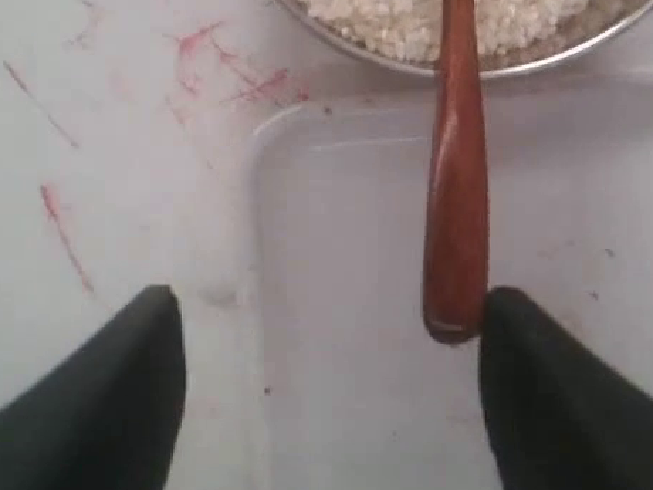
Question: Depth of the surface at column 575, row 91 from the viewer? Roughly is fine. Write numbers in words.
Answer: ten inches

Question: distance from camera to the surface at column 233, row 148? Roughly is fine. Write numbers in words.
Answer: nine inches

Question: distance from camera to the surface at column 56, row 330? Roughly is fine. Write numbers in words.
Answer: ten inches

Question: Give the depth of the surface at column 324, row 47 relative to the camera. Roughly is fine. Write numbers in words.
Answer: nine inches

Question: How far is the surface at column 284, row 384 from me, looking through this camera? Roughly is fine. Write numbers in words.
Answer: ten inches

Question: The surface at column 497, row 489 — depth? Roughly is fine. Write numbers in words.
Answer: four inches

